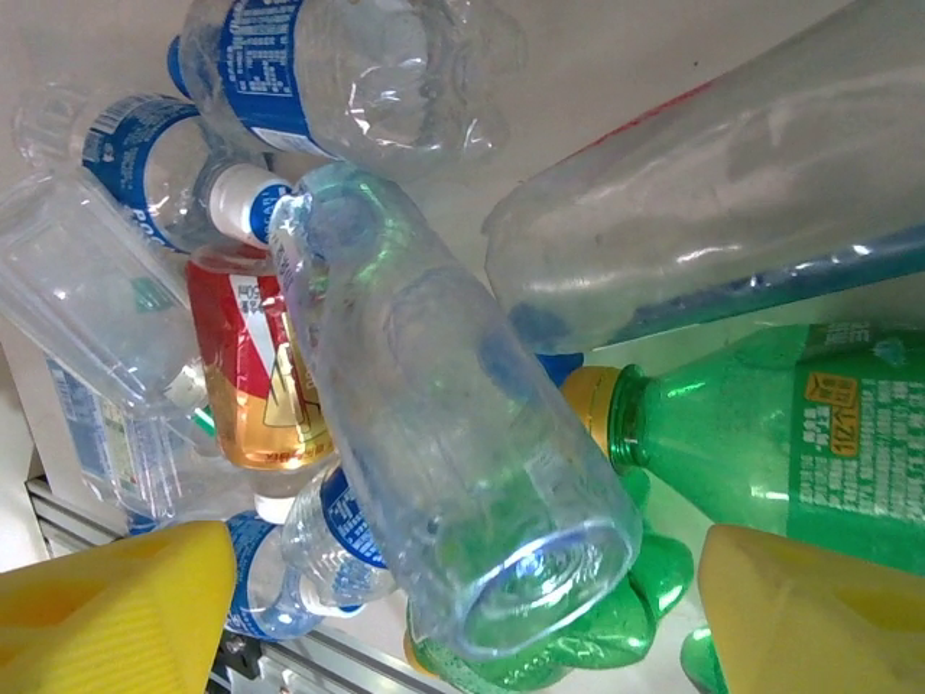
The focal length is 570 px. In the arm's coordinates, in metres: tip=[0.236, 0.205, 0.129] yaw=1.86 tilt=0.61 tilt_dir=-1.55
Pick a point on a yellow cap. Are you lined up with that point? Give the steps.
Yellow cap: pixel (588, 386)
Where the gripper would land, going straight down: (499, 519)
Offset right in the picture ≈ -0.010 m (as if seen from straight overhead; perspective puts the point's pixel right of the landing spot)
Offset up in the picture ≈ 0.002 m
Picture right, in the arm's axes = (cos(yaw), sin(yaw)) = (cos(1.86), sin(1.86)) = (-0.285, 0.958)
Picture up, in the arm's axes = (-sin(yaw), cos(yaw)) = (-0.958, -0.285)
Move = offset right × picture right + offset up × picture up = -0.010 × (-0.285, 0.958) + 0.002 × (-0.958, -0.285) = (0.001, -0.010) m
Goal = tip + move = (0.236, 0.205) + (0.001, -0.010) = (0.237, 0.195) m
Length of the move = √(0.001² + (-0.010)²) = 0.010 m
Lined up (within 0.02 m)? 0.010 < 0.02, so yes
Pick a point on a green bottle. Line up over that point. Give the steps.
Green bottle: pixel (788, 433)
Where the gripper would land, going straight down: (499, 519)
Offset right in the picture ≈ 0.040 m
Offset up in the picture ≈ 0.009 m
Picture right, in the arm's axes = (cos(yaw), sin(yaw)) = (cos(1.86), sin(1.86)) = (-0.285, 0.958)
Picture up, in the arm's axes = (-sin(yaw), cos(yaw)) = (-0.958, -0.285)
Move = offset right × picture right + offset up × picture up = 0.040 × (-0.285, 0.958) + 0.009 × (-0.958, -0.285) = (-0.020, 0.036) m
Goal = tip + move = (0.236, 0.205) + (-0.020, 0.036) = (0.216, 0.241) m
Length of the move = √((-0.020)² + 0.036²) = 0.041 m
Lined up already (within 0.02 m)? 0.041 ≥ 0.02, so no
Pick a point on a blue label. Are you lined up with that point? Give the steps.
Blue label: pixel (344, 521)
Where the gripper would land, going straight down: (499, 519)
Offset right in the picture ≈ -0.093 m
Offset up in the picture ≈ -0.065 m
Picture right, in the arm's axes = (cos(yaw), sin(yaw)) = (cos(1.86), sin(1.86)) = (-0.285, 0.958)
Picture up, in the arm's axes = (-sin(yaw), cos(yaw)) = (-0.958, -0.285)
Move = offset right × picture right + offset up × picture up = -0.093 × (-0.285, 0.958) + (-0.065) × (-0.958, -0.285) = (0.089, -0.071) m
Goal = tip + move = (0.236, 0.205) + (0.089, -0.071) = (0.325, 0.134) m
Length of the move = √(0.089² + (-0.071)²) = 0.114 m
Lined up (within 0.02 m)? 0.114 ≥ 0.02, so no
